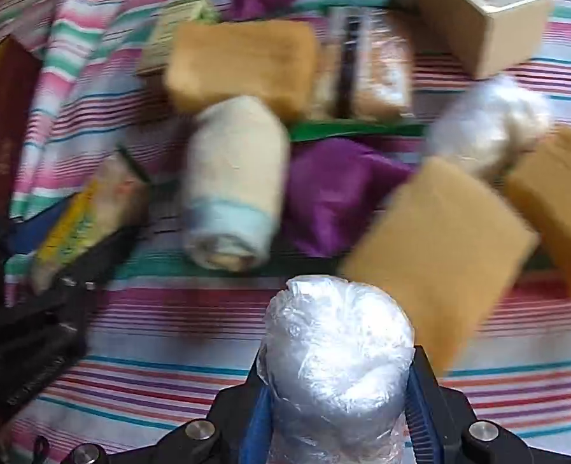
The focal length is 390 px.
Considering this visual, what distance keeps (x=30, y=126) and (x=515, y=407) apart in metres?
0.373

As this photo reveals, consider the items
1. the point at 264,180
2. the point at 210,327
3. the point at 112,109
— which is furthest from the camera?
the point at 112,109

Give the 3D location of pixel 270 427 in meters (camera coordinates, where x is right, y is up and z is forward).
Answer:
(-0.005, -0.052, 0.096)

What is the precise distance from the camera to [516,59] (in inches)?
6.84

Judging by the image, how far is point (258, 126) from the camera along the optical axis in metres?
0.158

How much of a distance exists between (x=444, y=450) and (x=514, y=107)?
0.453 ft

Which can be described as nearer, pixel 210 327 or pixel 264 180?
pixel 264 180

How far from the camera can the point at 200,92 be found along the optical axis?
17.6 cm

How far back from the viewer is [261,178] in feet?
0.499

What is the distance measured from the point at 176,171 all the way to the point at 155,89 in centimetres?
7.2

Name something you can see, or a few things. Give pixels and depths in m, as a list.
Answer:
- sock (233, 183): 0.147 m
- purple packet (342, 196): 0.148 m
- cracker packet (93, 215): 0.193 m

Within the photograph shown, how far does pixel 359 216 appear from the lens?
15.0 cm

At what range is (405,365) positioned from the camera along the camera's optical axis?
0.323ft

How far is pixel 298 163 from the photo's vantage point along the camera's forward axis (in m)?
0.159

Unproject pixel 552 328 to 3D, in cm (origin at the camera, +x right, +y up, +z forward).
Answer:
(11.1, -4.0, 13.2)

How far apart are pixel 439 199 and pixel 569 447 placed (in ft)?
0.393

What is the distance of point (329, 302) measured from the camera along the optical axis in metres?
0.104

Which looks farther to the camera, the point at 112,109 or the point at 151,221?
the point at 112,109
